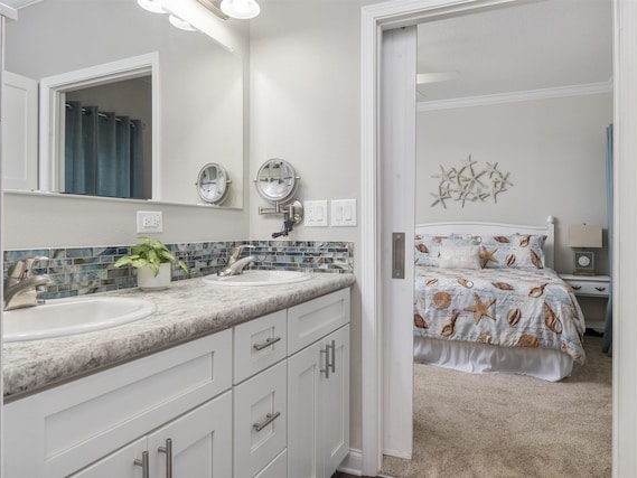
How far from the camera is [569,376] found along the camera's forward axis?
10.6 ft

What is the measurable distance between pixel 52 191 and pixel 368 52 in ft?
4.54

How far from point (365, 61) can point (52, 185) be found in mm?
1349

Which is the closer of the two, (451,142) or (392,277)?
(392,277)

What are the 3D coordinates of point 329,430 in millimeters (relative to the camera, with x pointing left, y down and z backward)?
(-45, 770, -1711)

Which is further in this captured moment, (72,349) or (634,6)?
(634,6)

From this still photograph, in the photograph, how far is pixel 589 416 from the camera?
2.54m

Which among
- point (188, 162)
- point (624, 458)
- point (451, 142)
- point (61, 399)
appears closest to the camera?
point (61, 399)

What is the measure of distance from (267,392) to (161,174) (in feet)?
3.17

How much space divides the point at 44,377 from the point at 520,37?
3.88 metres

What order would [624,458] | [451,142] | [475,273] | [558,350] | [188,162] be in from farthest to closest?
1. [451,142]
2. [475,273]
3. [558,350]
4. [188,162]
5. [624,458]

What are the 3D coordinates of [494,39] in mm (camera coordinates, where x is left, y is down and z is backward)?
(-1421, -1612, -3463)

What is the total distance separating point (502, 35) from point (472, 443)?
2986mm

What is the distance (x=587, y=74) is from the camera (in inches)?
169

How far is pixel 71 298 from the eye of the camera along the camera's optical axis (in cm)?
128

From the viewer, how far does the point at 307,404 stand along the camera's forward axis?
60.2 inches

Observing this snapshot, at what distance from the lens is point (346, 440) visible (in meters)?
1.89

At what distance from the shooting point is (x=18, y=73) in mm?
1204

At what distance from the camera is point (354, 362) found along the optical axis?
196 centimetres

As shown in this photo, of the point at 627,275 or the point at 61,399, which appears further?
the point at 627,275

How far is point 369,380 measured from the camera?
1.93m

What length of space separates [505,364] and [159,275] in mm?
2868

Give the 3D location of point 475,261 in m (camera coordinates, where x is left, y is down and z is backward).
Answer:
(-1.62, 0.23, -4.43)
